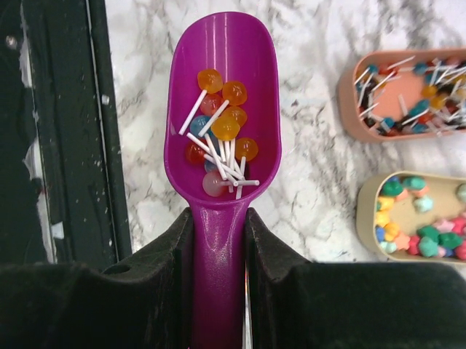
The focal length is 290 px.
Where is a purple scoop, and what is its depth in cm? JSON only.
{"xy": [230, 43], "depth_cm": 16.0}
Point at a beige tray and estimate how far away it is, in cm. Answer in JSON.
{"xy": [447, 206], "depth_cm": 36.9}
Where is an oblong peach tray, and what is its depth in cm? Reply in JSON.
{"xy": [410, 85], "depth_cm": 36.8}
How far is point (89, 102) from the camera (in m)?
0.314
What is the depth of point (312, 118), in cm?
35.2
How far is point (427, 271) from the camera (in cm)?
3.4
